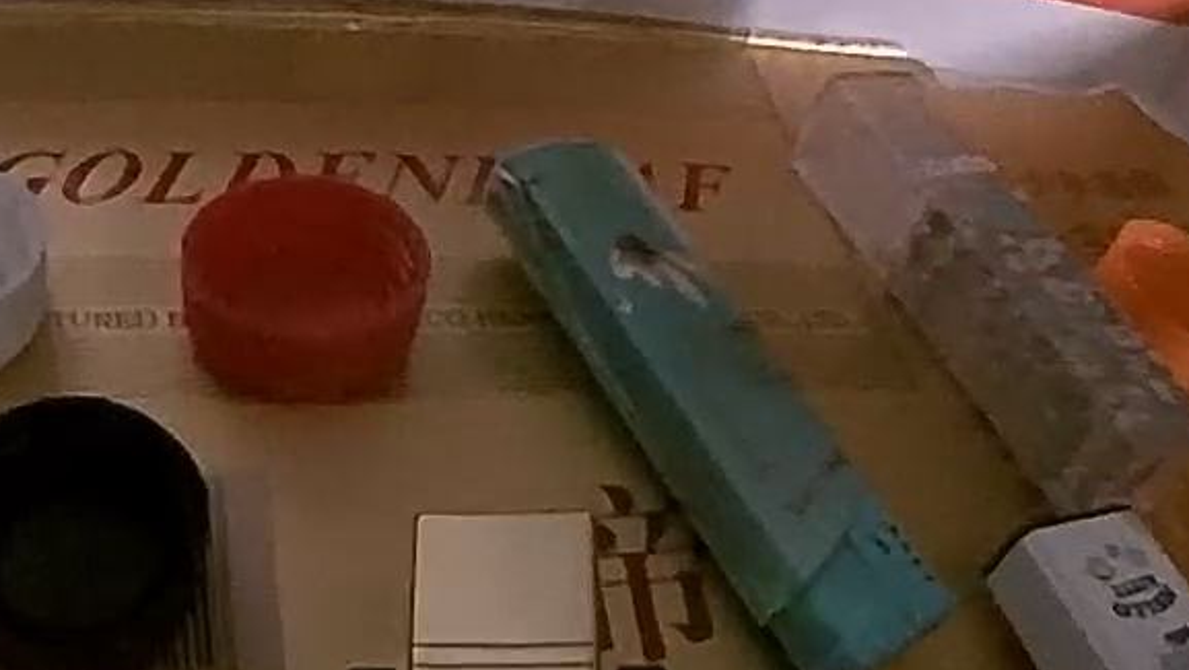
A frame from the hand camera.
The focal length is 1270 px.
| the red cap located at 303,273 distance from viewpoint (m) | 0.15 |
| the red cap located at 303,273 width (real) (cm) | 3 |
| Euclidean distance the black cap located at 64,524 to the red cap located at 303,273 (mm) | 44 |
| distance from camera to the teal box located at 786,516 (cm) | 14 |
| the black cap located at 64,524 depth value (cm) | 13 |
